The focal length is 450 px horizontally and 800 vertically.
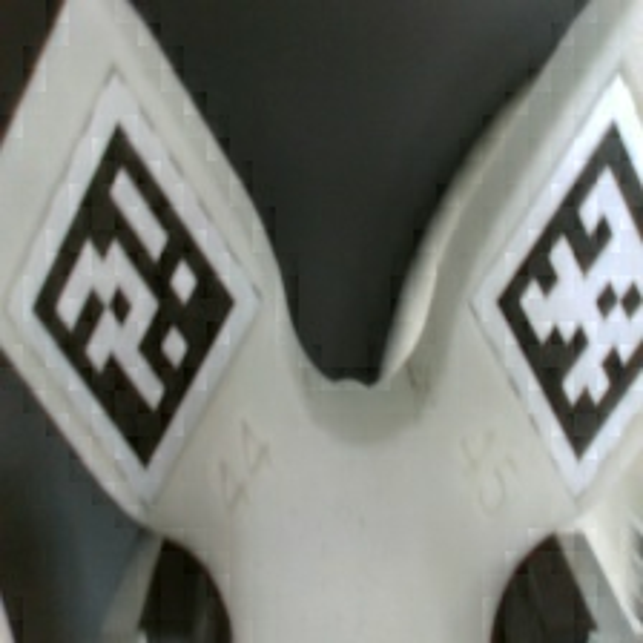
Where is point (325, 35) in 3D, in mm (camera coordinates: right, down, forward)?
(0, -52, 150)

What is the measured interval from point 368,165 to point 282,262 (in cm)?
3.6

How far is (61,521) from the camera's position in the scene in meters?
0.175

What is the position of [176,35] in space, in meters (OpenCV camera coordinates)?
(-0.048, -0.051, 0.147)

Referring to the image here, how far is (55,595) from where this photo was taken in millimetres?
180

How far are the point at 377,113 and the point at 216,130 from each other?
5.5 cm

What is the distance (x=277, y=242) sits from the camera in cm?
16.2

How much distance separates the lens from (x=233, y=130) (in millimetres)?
153

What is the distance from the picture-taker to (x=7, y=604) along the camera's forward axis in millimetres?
179

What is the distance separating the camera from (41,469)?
171 mm

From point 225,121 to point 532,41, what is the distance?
0.106 meters

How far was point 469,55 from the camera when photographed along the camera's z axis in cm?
15.5

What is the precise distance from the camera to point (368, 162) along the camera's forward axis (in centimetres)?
15.9

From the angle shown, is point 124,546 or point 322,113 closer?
point 322,113

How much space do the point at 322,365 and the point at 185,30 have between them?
80 millimetres

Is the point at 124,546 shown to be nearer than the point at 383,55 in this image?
No

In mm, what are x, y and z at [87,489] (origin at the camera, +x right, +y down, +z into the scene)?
(-91, 37, 173)

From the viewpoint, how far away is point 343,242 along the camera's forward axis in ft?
0.536

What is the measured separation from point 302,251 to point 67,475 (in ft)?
0.332

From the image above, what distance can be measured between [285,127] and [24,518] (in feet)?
0.428
